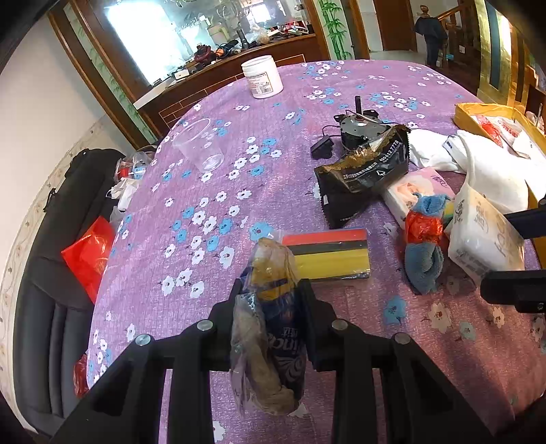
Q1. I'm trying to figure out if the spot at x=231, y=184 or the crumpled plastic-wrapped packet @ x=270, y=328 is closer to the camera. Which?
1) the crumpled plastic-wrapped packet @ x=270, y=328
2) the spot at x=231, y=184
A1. 1

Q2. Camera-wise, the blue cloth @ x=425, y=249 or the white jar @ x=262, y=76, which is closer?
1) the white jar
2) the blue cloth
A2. 2

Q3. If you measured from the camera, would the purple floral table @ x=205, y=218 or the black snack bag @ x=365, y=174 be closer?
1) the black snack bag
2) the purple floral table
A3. 1

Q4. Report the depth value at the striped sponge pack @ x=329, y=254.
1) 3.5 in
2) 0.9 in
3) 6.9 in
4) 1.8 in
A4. 3

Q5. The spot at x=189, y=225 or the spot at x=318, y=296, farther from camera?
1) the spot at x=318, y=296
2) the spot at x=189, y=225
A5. 2

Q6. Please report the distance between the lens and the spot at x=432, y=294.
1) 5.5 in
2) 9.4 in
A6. 1

